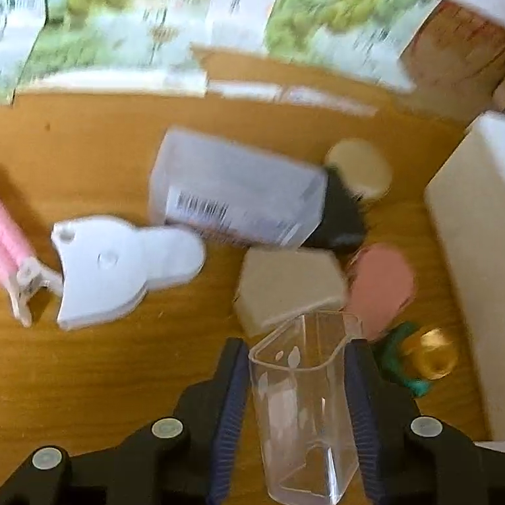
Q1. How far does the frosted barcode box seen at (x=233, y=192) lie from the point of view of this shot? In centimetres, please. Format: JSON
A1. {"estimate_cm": 19.4}

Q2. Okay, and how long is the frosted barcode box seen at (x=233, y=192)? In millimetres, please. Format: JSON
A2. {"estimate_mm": 87}

